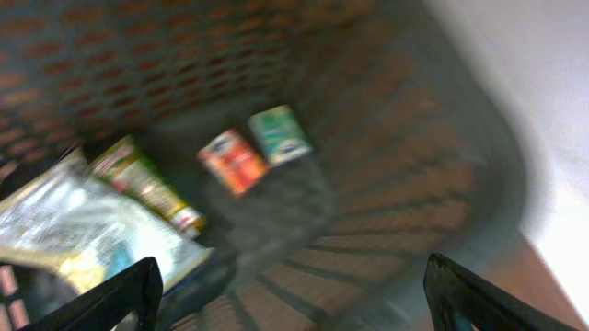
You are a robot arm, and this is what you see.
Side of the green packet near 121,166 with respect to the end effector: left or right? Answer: Left
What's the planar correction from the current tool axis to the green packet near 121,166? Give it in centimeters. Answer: 20.1 centimeters left, 8.1 centimeters down
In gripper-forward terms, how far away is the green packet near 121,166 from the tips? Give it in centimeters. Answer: About 23.9 centimeters
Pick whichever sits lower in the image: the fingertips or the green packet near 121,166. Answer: The fingertips
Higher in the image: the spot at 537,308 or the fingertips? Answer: The fingertips
